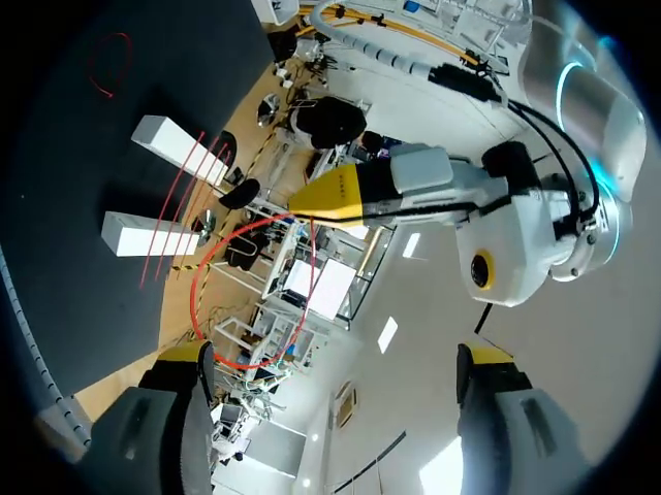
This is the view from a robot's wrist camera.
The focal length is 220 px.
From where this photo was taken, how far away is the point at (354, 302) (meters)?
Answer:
Approximately 6.5 m.
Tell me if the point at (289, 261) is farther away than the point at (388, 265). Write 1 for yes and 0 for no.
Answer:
0
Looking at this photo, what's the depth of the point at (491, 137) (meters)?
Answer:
I'd estimate 2.1 m.
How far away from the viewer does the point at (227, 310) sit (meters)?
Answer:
3.0 m, roughly.
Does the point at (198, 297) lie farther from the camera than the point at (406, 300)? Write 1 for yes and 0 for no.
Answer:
0
